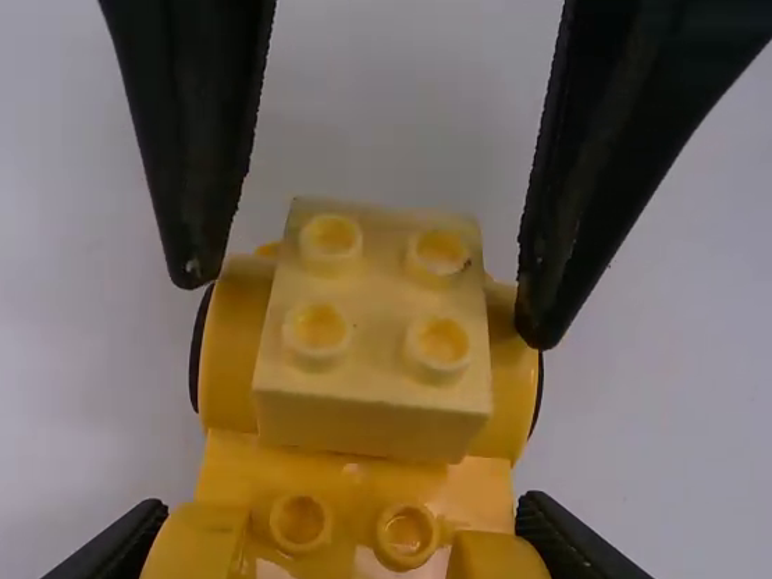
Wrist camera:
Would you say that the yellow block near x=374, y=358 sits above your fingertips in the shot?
Yes.
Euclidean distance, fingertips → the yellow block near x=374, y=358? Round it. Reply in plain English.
4 cm away.
